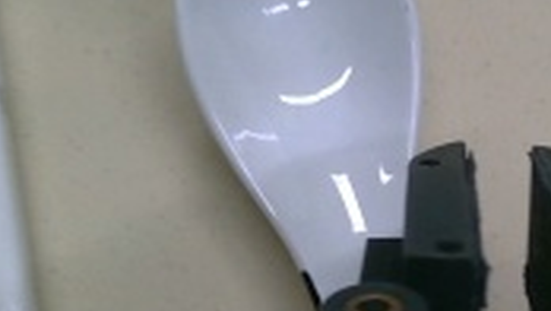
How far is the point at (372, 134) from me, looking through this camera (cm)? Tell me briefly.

Maybe 12.5cm.

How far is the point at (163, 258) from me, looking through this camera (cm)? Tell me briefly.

Maybe 12.0cm.

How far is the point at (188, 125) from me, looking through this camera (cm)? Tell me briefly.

Maybe 13.1cm.

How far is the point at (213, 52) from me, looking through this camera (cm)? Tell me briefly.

Maybe 12.2cm.

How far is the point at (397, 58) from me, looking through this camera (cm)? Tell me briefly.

Maybe 12.9cm.

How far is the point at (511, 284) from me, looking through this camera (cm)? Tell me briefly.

Maybe 12.2cm.

